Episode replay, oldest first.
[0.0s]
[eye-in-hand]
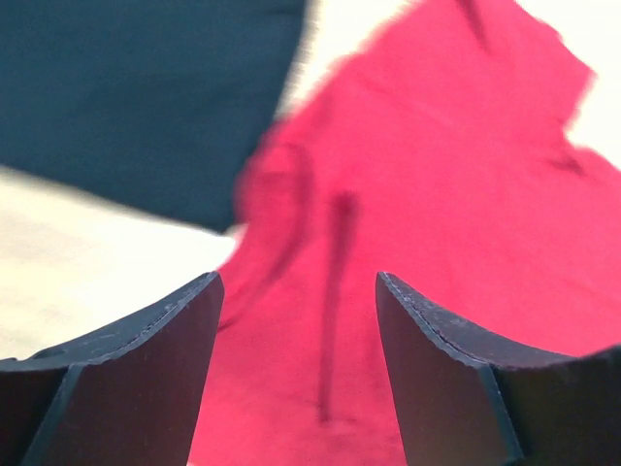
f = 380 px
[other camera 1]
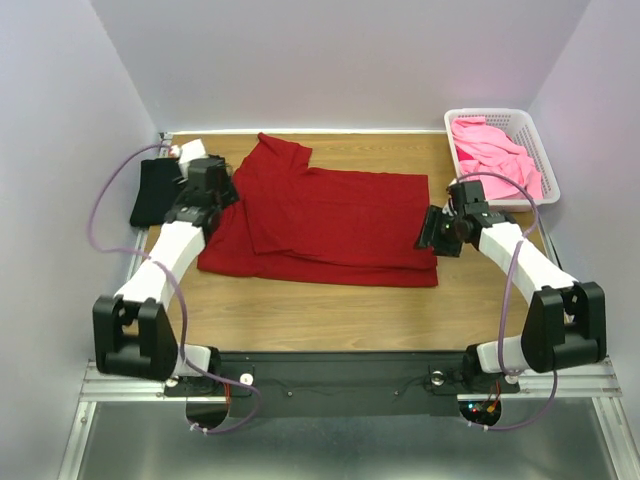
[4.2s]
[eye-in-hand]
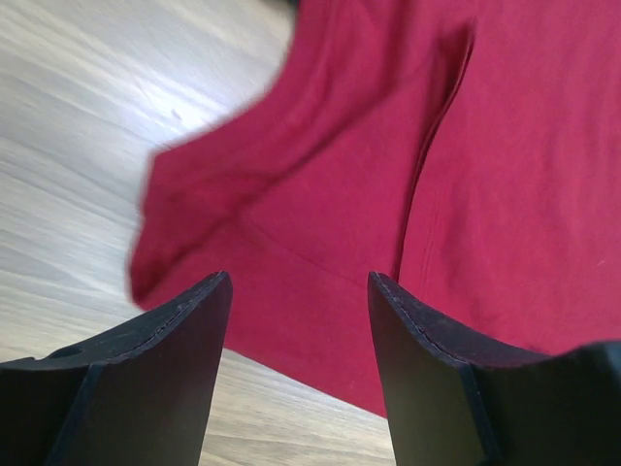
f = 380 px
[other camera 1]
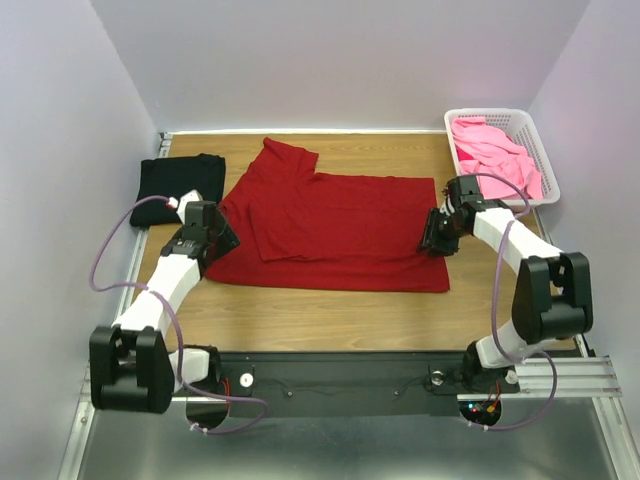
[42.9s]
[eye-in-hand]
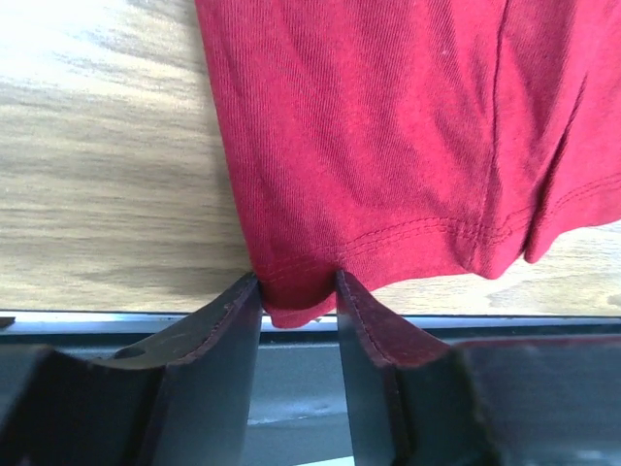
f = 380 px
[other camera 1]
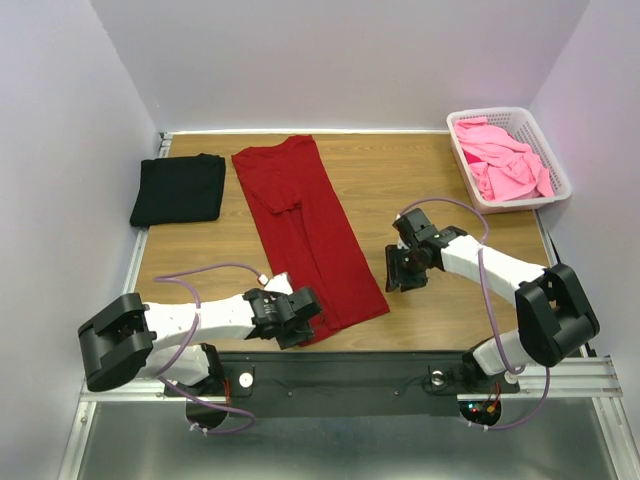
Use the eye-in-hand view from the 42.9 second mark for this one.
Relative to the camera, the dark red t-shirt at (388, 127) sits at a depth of 12.1 centimetres.
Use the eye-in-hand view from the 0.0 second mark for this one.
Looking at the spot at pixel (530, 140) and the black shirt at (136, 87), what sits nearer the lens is the black shirt at (136, 87).
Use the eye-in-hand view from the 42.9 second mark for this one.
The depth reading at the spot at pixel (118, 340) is 15.3 centimetres.
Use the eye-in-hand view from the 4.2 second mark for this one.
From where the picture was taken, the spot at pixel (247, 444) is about 24.6 centimetres away.
